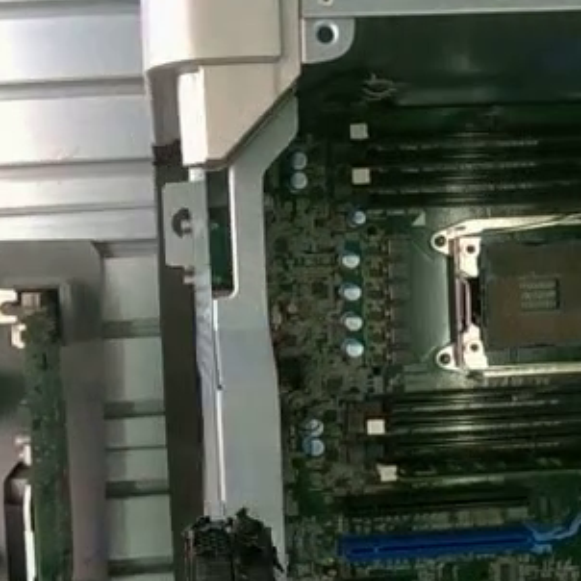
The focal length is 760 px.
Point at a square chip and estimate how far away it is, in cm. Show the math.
Location: (539, 295)
Edge pixels: (535, 231), (543, 346)
Size in the image = sqrt((543 - 535)^2 + (346 - 231)^2) = 115 px
True size ≈ 5.5 cm
Depth = focal length * true size / size in the image = 760 * 5.5 / 115 = 36.3 cm
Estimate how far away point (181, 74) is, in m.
0.213
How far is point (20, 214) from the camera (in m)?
0.371
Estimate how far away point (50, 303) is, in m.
0.330
